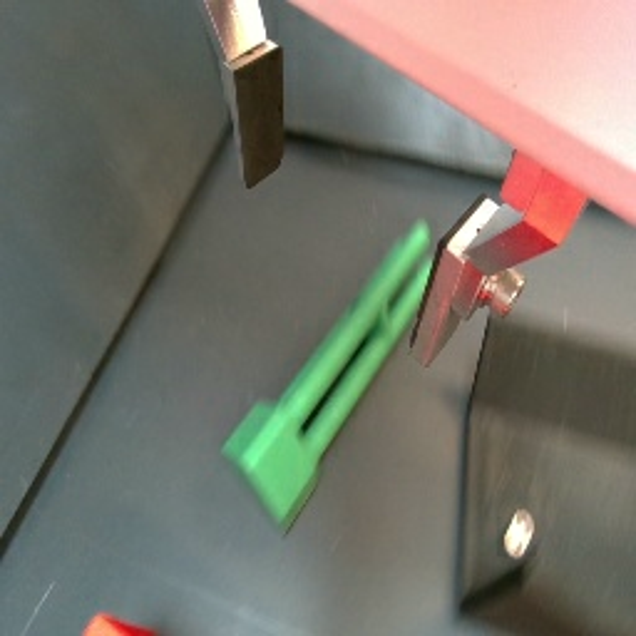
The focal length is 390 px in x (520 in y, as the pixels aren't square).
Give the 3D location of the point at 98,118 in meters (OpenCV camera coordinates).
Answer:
(-0.132, -0.094, 0.239)

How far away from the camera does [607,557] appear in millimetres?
173

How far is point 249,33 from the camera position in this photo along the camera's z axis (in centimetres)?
13.5

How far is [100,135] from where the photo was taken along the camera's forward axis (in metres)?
0.239

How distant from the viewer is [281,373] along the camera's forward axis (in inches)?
8.85

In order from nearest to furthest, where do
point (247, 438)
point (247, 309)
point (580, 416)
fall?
1. point (247, 438)
2. point (580, 416)
3. point (247, 309)

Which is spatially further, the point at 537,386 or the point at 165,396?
the point at 165,396

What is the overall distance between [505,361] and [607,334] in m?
0.087

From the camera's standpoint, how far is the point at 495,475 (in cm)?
19.0

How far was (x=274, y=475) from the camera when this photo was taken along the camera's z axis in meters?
0.168

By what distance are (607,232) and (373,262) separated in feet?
0.544

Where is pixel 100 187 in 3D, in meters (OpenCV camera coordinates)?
(-0.128, -0.061, 0.235)

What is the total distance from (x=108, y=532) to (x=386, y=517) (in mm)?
136

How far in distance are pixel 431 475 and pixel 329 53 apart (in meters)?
0.241

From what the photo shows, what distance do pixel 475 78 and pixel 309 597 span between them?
16.9 centimetres

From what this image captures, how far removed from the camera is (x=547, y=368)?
0.194 metres

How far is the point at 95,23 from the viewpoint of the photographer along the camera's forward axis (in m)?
0.246

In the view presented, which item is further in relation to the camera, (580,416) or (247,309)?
(247,309)

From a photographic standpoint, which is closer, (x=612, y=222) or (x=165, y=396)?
(x=165, y=396)

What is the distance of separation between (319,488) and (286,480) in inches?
1.20

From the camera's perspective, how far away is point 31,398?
19.6cm

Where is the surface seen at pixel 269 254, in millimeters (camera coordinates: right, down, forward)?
(-28, -34, 266)

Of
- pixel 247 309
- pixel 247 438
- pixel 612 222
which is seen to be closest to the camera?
pixel 247 438
